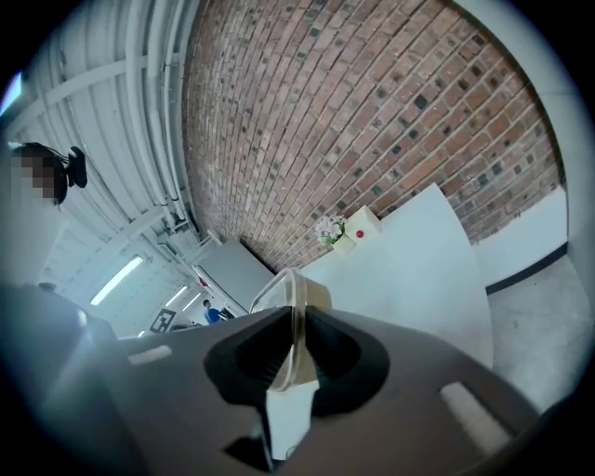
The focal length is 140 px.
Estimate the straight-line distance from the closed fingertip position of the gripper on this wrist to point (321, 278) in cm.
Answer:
61.4

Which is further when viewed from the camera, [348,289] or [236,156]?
[236,156]

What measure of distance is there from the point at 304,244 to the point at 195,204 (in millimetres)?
1906

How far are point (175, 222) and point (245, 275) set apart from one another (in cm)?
165.8

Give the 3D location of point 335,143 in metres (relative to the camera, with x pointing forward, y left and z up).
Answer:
(0.501, -0.150, 0.381)

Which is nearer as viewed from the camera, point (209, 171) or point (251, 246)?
point (209, 171)

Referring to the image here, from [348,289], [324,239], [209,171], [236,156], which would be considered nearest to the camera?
[348,289]

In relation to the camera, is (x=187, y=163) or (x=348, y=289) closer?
(x=348, y=289)

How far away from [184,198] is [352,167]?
246.3cm

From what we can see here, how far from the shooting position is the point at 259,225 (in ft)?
3.872

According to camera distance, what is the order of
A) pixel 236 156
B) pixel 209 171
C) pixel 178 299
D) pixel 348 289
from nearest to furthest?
pixel 348 289 < pixel 236 156 < pixel 209 171 < pixel 178 299

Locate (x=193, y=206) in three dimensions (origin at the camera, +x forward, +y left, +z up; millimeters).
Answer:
(1996, 1726, 507)

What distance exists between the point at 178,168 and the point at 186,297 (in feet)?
13.139

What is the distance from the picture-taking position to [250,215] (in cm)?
116.6

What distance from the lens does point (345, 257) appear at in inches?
24.37

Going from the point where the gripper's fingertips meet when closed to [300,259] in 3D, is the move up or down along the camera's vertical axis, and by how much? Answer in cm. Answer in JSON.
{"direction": "down", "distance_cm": 13.3}

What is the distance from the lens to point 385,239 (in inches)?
17.23

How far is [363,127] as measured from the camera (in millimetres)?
409

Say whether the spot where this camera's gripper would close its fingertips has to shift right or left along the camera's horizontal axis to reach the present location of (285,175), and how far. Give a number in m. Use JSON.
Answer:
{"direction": "left", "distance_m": 0.060}

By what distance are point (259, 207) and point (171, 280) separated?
4070mm

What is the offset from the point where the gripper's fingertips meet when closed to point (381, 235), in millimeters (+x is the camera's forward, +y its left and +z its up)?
(368, -315, 59)

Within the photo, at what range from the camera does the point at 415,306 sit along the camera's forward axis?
0.638ft

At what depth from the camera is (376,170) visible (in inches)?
18.85

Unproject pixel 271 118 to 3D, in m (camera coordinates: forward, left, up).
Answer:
(0.554, 0.131, 0.574)

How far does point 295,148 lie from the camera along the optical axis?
603 mm

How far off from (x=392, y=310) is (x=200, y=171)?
1.757 m

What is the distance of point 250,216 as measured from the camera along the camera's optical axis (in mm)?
1177
